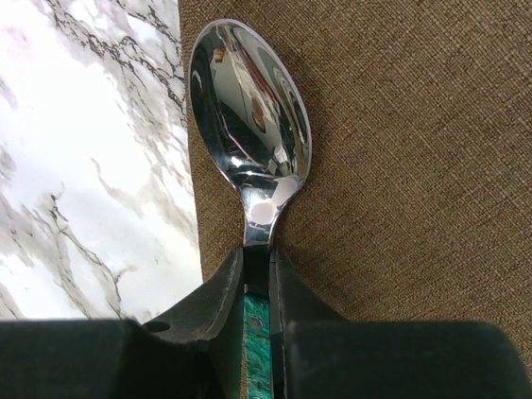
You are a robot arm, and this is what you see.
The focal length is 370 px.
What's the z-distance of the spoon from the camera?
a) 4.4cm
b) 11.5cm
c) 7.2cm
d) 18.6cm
b
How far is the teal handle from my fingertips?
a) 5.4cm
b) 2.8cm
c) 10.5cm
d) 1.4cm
a
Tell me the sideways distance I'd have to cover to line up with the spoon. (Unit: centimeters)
left: 0.3cm
